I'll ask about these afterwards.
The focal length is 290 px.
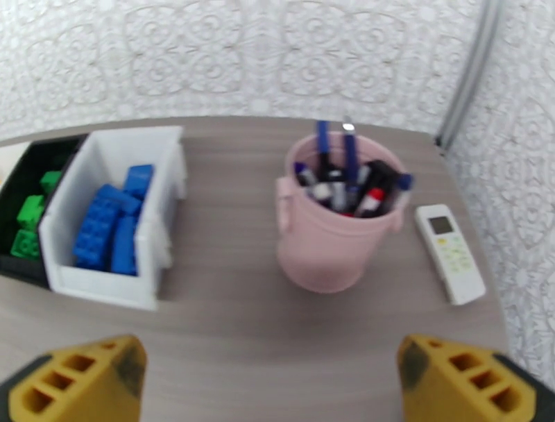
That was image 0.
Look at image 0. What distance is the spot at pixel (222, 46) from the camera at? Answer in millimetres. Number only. 371
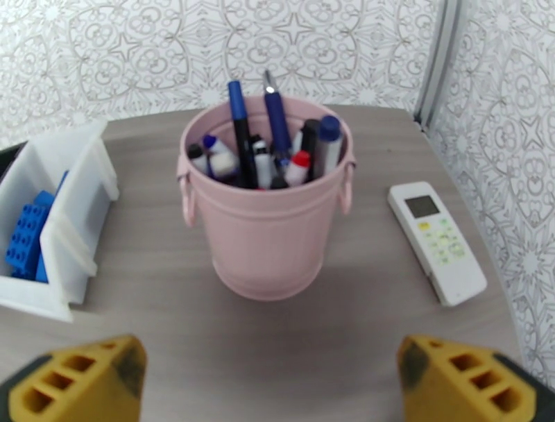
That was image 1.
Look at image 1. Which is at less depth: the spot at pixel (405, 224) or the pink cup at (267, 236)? pink cup at (267, 236)
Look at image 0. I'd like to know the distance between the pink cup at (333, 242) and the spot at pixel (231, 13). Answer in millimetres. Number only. 342
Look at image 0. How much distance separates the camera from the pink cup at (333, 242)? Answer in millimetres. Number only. 206
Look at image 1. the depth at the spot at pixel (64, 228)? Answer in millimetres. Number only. 169
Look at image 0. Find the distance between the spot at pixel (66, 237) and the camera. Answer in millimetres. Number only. 230
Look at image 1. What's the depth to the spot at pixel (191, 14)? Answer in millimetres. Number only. 303
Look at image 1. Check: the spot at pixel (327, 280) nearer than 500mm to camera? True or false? true
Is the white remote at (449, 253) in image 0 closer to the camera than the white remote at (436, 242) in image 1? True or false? false
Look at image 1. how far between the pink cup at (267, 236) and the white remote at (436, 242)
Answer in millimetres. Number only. 162
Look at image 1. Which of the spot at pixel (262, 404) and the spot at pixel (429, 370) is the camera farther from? spot at pixel (262, 404)
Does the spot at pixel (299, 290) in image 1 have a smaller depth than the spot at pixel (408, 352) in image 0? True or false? false
